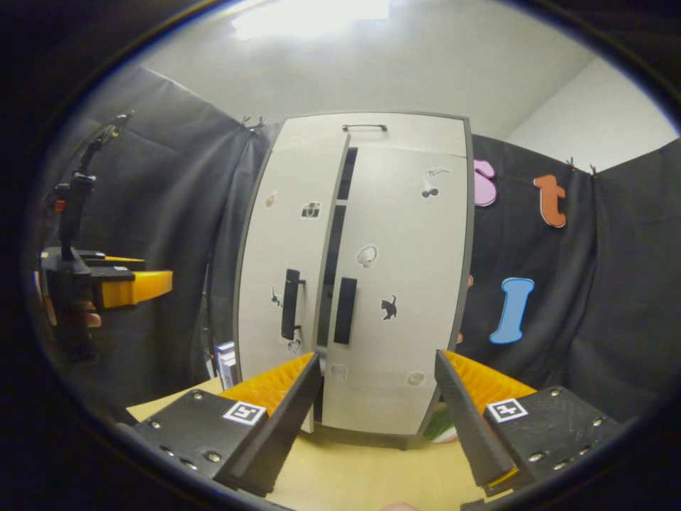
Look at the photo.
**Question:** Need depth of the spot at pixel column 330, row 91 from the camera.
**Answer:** 156.4 centimeters

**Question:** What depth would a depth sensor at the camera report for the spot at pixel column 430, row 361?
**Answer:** 40.4 centimeters

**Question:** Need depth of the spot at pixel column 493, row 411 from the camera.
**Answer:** 5.3 centimeters

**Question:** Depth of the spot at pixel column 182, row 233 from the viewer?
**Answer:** 72.9 centimeters

